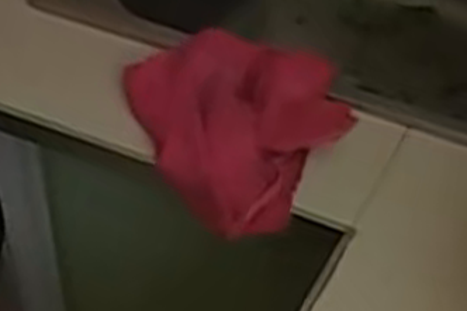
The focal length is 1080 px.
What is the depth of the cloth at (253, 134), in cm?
75.7
